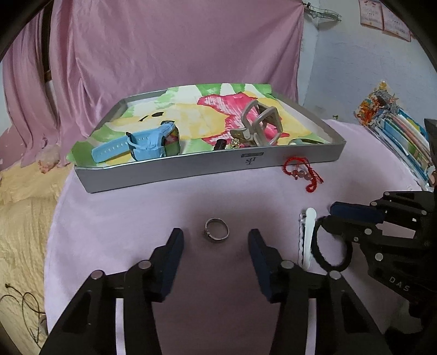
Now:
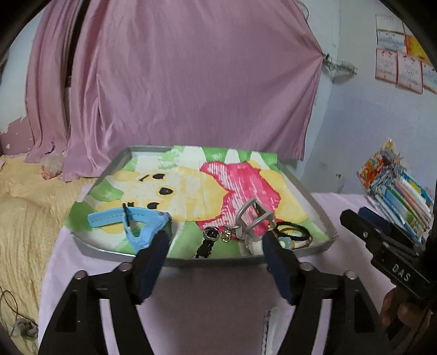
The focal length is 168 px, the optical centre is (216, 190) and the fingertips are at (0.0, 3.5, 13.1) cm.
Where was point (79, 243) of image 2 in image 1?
[84, 176]
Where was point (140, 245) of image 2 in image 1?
[149, 149]
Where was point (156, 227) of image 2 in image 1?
[163, 130]
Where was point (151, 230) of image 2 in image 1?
[158, 133]
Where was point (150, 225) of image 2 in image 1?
[155, 130]
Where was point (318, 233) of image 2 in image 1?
[325, 142]
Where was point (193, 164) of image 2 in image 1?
[190, 100]
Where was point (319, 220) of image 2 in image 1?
[324, 133]
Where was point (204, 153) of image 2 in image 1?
[199, 90]
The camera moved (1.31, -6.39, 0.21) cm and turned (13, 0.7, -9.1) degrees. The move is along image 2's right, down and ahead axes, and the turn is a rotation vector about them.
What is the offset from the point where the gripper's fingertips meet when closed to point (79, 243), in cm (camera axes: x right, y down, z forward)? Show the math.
Same point in image 1: (84, 176)
Lens distortion: too large to triangulate
Depth by eye ≈ 12.7 cm
Right of the camera ≈ -14.4 cm
Down from the camera ≈ 5.7 cm
Offset = (right, down, depth) − fingertips = (-14.4, 5.7, 12.7) − (0.0, 3.5, 13.1) = (-14.4, 2.2, -0.4) cm
Between the fingers? no
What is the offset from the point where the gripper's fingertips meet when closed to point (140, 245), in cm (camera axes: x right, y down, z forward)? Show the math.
Same point in image 1: (149, 149)
Lens distortion: too large to triangulate
Depth by eye ≈ 13.9 cm
Right of the camera ≈ -7.0 cm
Down from the camera ≈ 5.1 cm
Offset = (right, down, depth) − fingertips = (-7.0, 5.1, 13.9) − (0.0, 3.5, 13.1) = (-7.0, 1.6, 0.8) cm
Between the fingers? no
